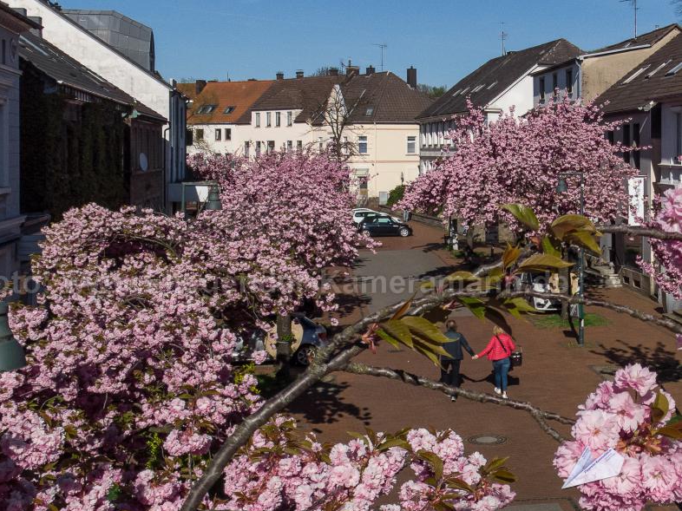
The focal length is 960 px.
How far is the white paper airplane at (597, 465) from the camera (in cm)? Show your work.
Opposite edges: (564, 480), (623, 465)
True size ≈ 19.9 cm
Apparent size = √((623 - 564)² + (480 - 465)²) = 61 px
Distance from the camera = focal length · true size / apparent size = 960 · 19.9 / 61 = 313.2 cm
